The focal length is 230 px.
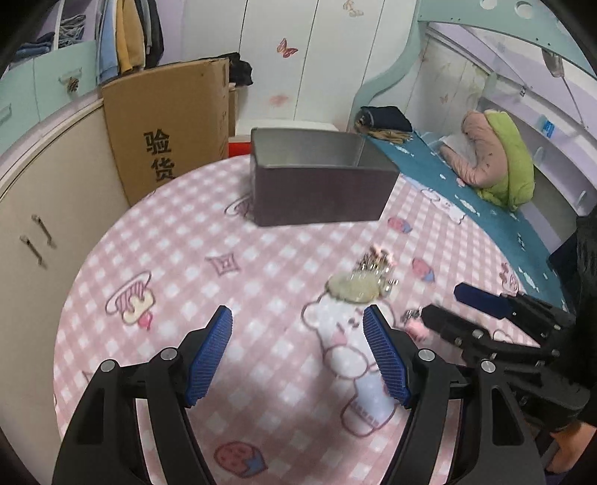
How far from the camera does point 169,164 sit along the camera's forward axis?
0.74 metres

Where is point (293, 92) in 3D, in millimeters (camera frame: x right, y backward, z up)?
(-38, -1226, 1005)

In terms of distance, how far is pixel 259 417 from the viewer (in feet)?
0.39

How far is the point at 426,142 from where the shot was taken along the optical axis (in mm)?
1413

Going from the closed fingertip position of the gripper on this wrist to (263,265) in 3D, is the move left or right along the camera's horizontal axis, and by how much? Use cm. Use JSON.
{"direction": "left", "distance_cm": 3.1}

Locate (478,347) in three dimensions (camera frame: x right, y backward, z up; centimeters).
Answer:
(10.2, -9.4, -5.5)

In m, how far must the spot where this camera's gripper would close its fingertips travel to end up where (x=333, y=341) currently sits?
0.05

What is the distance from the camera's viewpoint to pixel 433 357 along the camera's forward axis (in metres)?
0.07

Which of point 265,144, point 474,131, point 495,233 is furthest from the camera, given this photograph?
point 474,131

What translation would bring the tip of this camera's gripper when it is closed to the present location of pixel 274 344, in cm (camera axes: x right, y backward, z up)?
(-1.8, -2.4, -3.2)

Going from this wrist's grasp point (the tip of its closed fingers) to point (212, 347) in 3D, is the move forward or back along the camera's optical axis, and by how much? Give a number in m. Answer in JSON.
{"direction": "back", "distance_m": 0.044}

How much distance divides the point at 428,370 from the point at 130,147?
3.260 feet

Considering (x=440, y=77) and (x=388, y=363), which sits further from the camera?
(x=440, y=77)

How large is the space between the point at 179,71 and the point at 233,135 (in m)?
0.62

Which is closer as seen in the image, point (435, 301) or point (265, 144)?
point (435, 301)

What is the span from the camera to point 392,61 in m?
1.06

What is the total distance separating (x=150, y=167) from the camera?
725 mm

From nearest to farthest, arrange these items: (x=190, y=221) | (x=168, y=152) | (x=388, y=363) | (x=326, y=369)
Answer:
(x=388, y=363) → (x=326, y=369) → (x=190, y=221) → (x=168, y=152)

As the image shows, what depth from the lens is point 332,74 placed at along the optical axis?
1146mm

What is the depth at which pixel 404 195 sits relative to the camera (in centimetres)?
31.0

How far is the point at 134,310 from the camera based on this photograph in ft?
0.49

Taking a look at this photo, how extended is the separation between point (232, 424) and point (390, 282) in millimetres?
176

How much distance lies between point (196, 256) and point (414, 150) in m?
1.50

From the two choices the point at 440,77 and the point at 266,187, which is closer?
the point at 266,187

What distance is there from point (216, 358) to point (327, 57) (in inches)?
62.29

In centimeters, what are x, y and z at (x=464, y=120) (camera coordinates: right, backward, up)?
(113.7, -110.2, 89.9)

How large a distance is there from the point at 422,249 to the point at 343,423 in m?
0.20
